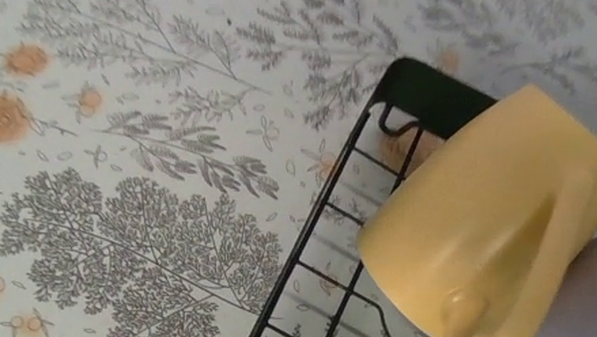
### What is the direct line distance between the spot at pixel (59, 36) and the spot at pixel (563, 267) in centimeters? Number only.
30.6

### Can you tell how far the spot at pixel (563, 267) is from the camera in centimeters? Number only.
20.7

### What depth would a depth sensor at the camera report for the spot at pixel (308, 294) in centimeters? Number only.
31.8

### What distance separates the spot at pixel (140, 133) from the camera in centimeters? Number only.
34.3

